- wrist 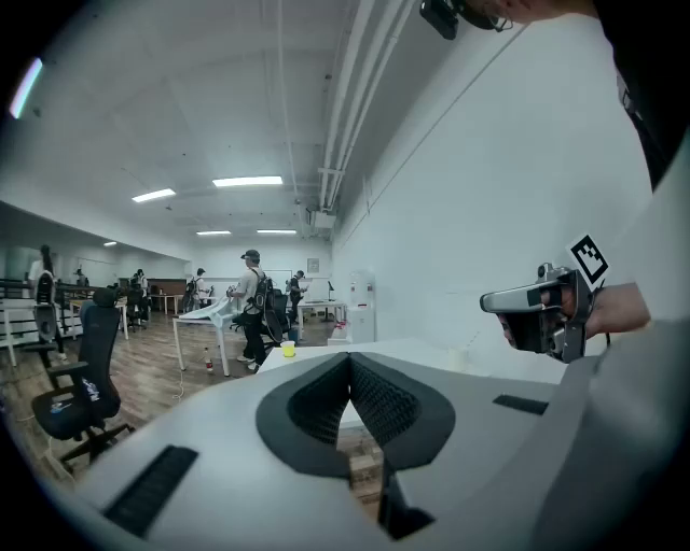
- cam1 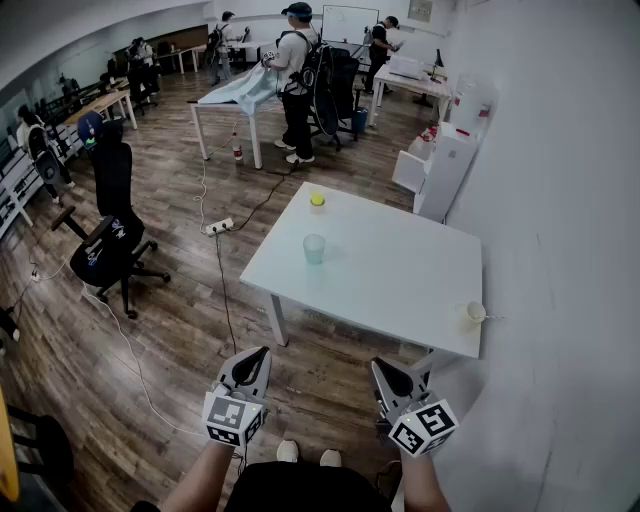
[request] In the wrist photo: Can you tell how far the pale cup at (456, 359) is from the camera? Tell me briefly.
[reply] The distance from the camera to the pale cup at (456, 359) is 0.52 m.
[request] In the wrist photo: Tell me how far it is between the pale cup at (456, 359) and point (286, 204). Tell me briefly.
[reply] The vector from the pale cup at (456, 359) to point (286, 204) has a length of 4.82 m.
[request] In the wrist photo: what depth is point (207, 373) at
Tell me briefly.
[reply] The distance between the lens and point (207, 373) is 1.53 m.
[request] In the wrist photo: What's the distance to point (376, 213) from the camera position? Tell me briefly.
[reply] Looking through the camera, point (376, 213) is about 1.84 m away.
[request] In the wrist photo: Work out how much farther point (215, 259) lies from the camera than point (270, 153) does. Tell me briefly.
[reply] Compared with point (270, 153), point (215, 259) is farther from the lens by 2.09 m.
